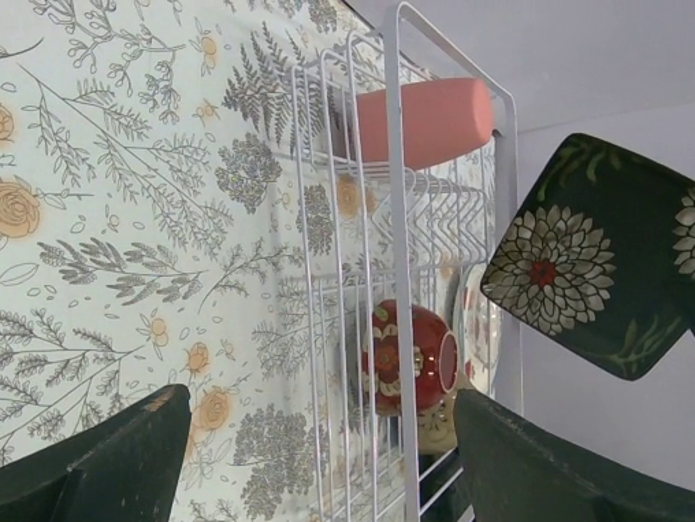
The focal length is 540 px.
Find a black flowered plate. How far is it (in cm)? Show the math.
Location: (608, 225)
Edges: (566, 346), (672, 169)
Size in pixels = √((672 − 566)² + (346 − 169)²) = 206 px
Physical size ≈ 18.8 cm
Depth = focal length × physical size ÷ size in pixels = 540 × 18.8 ÷ 206 = 49.3 cm
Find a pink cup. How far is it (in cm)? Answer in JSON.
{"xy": [448, 113], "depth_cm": 42.8}
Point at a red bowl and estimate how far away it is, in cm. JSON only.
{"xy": [435, 348], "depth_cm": 47.8}
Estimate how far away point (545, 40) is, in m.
0.641
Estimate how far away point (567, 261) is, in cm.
54.5
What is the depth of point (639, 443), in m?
0.876
